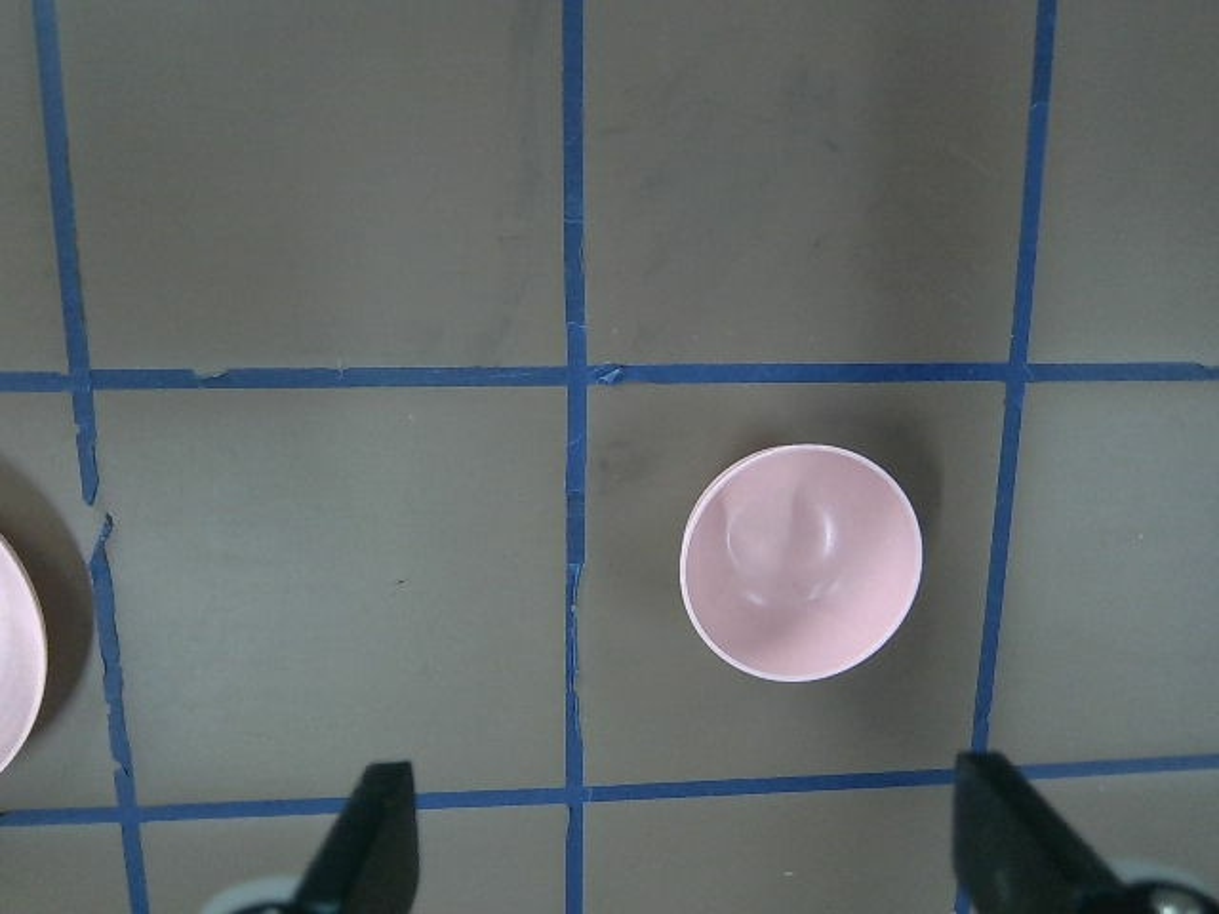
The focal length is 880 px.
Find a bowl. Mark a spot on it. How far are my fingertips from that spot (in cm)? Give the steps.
Where the fingertips would meet: at (679, 778), depth: about 16.0 cm
Bowl: at (802, 562), depth: about 47.4 cm
Forward = object depth - fingertip depth = 47.4 - 16.0 = 31.4 cm
Right of the fingertips: about 9.0 cm
Down from the fingertips: about -0.3 cm
Straight-line distance = sqrt(forward^2 + right^2 + down^2) = sqrt(31.4^2 + 9.0^2 + (-0.3)^2) = 32.7 cm
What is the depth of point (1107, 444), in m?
0.481
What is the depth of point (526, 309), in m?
0.440
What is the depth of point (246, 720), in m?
0.471
